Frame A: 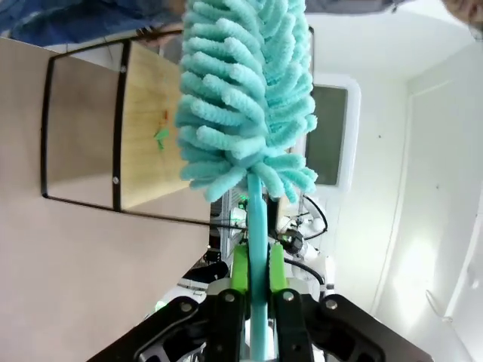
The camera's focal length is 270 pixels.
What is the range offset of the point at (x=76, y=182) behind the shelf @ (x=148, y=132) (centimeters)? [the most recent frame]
6.8 cm, approximately.
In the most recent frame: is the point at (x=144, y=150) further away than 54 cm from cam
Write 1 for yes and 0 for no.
0
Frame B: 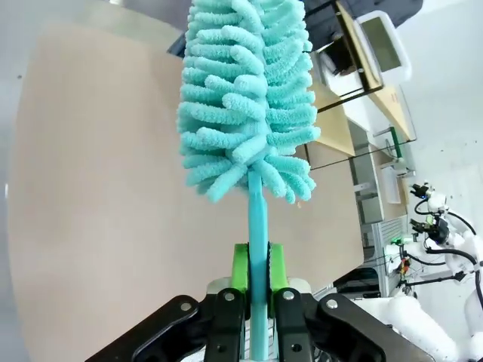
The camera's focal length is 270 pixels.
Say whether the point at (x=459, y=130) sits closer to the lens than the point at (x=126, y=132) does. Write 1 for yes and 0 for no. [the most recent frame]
0
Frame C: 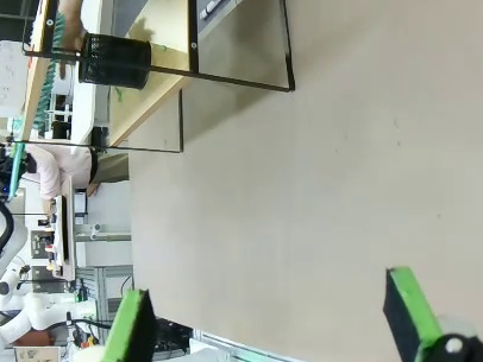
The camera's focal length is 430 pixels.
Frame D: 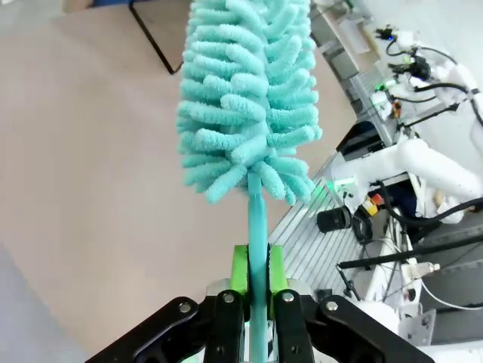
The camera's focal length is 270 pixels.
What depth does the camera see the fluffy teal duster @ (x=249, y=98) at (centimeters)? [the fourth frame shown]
11.4 cm.
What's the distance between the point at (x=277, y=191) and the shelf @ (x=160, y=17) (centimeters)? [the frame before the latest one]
31.6 cm or so.
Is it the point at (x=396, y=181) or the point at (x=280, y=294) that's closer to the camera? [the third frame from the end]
The point at (x=280, y=294) is the nearer one.
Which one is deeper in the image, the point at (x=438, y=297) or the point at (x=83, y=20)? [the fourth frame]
I'd go with the point at (x=438, y=297).
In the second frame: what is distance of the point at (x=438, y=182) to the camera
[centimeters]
Somewhere near 283.8 cm.
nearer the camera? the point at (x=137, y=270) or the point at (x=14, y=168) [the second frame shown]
The point at (x=14, y=168) is closer to the camera.
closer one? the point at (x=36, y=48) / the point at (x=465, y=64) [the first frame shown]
Looks like the point at (x=36, y=48).
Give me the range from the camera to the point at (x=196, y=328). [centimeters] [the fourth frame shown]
It's 9.0 cm away.
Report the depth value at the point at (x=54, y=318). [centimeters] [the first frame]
Maybe 34.7 cm.
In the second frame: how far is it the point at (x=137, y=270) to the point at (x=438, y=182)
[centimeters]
Best guess: 359.6 cm.
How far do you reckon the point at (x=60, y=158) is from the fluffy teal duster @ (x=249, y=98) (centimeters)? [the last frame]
Just about 34.8 cm.
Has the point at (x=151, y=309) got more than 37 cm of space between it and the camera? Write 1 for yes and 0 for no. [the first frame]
1
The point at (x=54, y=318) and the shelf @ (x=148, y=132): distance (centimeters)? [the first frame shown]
They're about 35.5 cm apart.
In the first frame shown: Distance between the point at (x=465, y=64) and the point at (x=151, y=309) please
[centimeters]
Roughly 265.9 cm.
